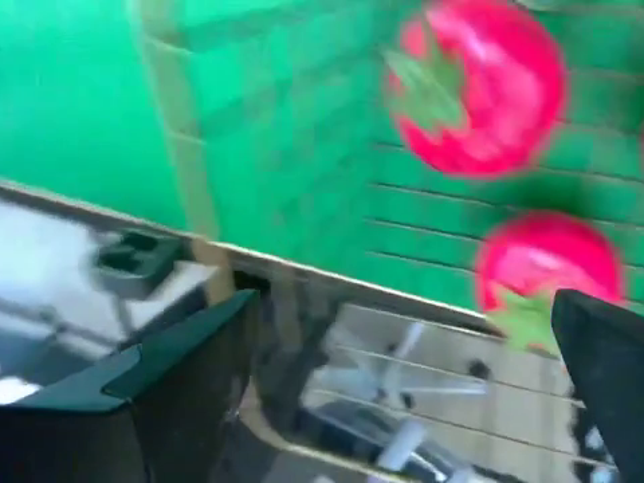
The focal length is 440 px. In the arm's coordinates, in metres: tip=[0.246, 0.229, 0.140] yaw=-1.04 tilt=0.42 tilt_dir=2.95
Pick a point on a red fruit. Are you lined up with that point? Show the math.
Red fruit: pixel (478, 74)
Spot straight below the gripper: (470, 142)
Gap right in the image ≈ -0.001 m
Gap up in the image ≈ 0.027 m
Image right, in the arm's axes = (cos(yaw), sin(yaw)) = (cos(-1.04), sin(-1.04)) = (0.506, -0.862)
Image up, in the arm's axes = (-sin(yaw), cos(yaw)) = (0.862, 0.506)
Move = gap right · image right + gap up · image up = -0.001 · (0.506, -0.862) + 0.027 · (0.862, 0.506) = (0.023, 0.015) m
Goal = tip + move = (0.246, 0.229) + (0.023, 0.015) = (0.269, 0.244) m
Length of the move = √(0.023² + 0.015²) = 0.027 m
Lined up (within 0.02 m)? 0.027 ≥ 0.02, so no
